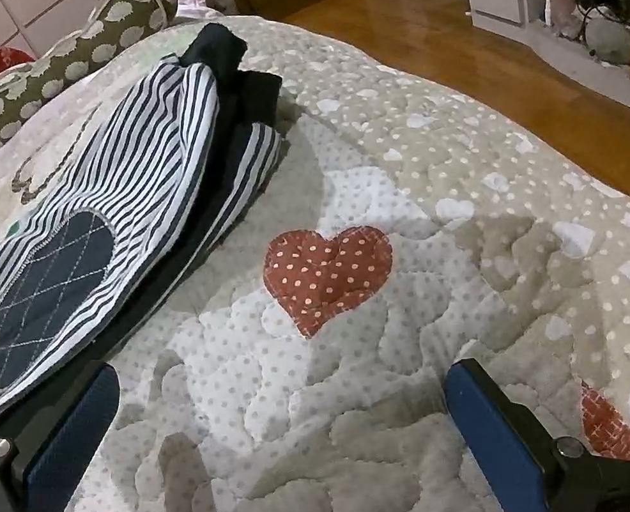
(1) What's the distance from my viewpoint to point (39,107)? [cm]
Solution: Around 48 cm
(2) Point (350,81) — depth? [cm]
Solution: Around 22 cm
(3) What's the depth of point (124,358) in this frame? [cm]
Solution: Around 14 cm
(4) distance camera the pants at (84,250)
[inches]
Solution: Around 6 in
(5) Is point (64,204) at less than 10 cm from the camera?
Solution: No
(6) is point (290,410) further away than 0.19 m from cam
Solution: No
